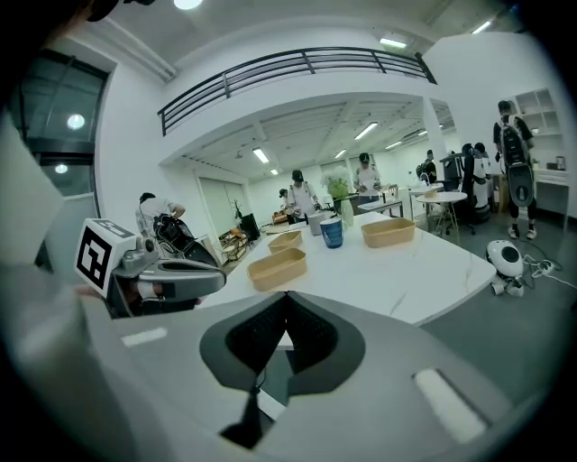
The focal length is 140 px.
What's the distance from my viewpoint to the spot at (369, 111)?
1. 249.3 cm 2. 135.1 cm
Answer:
1.
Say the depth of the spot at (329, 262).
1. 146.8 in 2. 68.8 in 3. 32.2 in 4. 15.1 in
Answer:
4.
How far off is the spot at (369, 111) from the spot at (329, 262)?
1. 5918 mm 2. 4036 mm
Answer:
2.
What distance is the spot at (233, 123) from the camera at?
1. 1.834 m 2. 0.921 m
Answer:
1.
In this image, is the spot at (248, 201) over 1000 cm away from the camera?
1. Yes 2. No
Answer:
2.
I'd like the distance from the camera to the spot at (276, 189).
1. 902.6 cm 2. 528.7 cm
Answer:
2.
